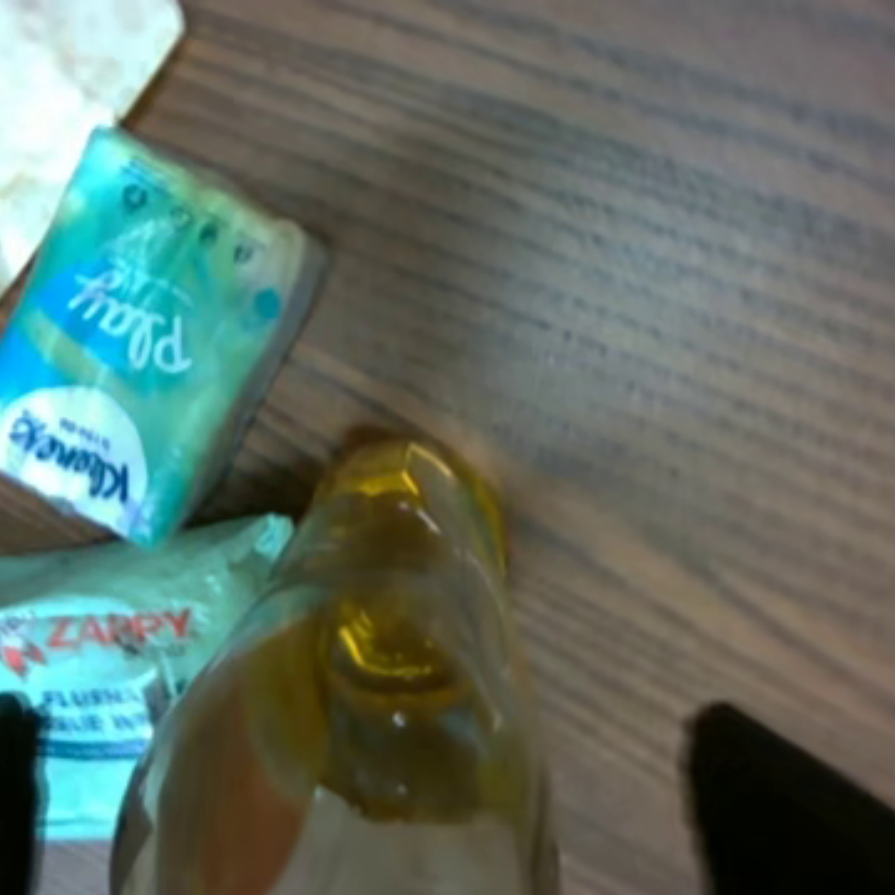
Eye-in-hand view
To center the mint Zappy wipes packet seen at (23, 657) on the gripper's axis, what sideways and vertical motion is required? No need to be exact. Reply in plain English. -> Go 8 centimetres left and 5 centimetres down.
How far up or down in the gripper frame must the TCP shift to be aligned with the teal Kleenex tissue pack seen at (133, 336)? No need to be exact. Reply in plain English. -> Shift 2 centimetres up to line up.
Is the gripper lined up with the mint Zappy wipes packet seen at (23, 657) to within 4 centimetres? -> no
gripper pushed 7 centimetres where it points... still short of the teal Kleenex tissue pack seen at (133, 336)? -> yes
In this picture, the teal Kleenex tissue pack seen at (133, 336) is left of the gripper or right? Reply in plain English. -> From what I can see, left.
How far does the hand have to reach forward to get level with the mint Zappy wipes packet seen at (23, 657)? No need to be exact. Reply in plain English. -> Around 7 centimetres to go.
